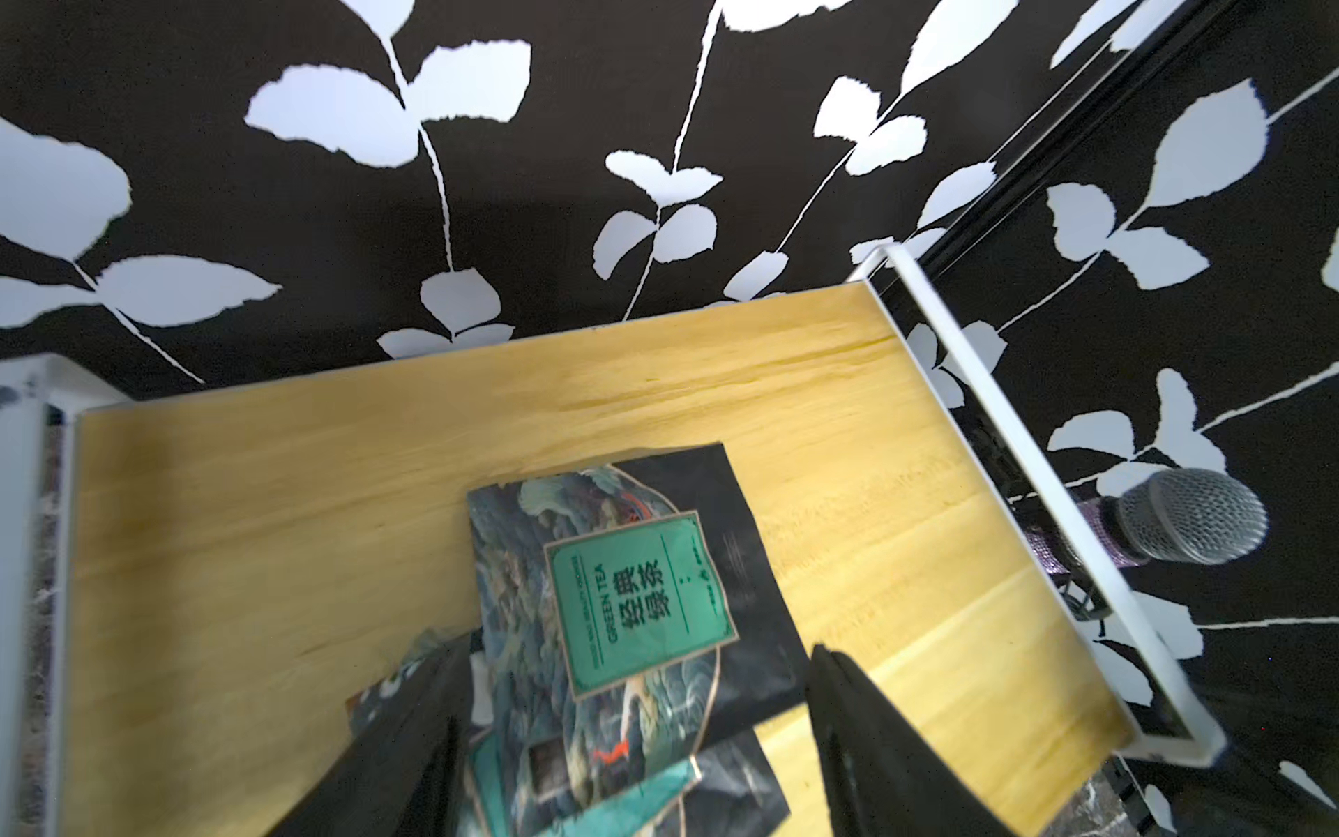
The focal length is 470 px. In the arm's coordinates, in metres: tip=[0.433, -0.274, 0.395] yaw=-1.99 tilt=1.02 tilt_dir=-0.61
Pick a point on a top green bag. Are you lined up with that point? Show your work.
Top green bag: at (637, 601)
Going straight down, the gripper lands at: (623, 677)
Gap right in the picture ≈ 0.003 m
Gap up in the picture ≈ 0.018 m
Picture right, in the arm's axes = (cos(yaw), sin(yaw)) = (cos(-1.99), sin(-1.99)) = (-0.407, -0.913)
Picture up, in the arm's axes = (-sin(yaw), cos(yaw)) = (0.913, -0.407)
Move = gap right × picture right + gap up × picture up = 0.003 × (-0.407, -0.913) + 0.018 × (0.913, -0.407) = (0.015, -0.010) m
Target = tip + move = (0.433, -0.274) + (0.015, -0.010) = (0.448, -0.284) m
Distance to move = √(0.015² + (-0.010)²) = 0.018 m
Lined up (within 0.02 m)? 0.018 < 0.02, so yes
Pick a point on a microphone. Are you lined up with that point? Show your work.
Microphone: at (1190, 515)
Going straight down, the gripper lands at: (623, 677)
Gap right in the picture ≈ 0.323 m
Gap up in the picture ≈ 0.074 m
Picture right, in the arm's axes = (cos(yaw), sin(yaw)) = (cos(-1.99), sin(-1.99)) = (-0.407, -0.913)
Picture up, in the arm's axes = (-sin(yaw), cos(yaw)) = (0.913, -0.407)
Move = gap right × picture right + gap up × picture up = 0.323 × (-0.407, -0.913) + 0.074 × (0.913, -0.407) = (-0.064, -0.325) m
Target = tip + move = (0.433, -0.274) + (-0.064, -0.325) = (0.369, -0.599) m
Distance to move = √((-0.064)² + (-0.325)²) = 0.331 m
Lined up (within 0.02 m)? 0.331 ≥ 0.02, so no
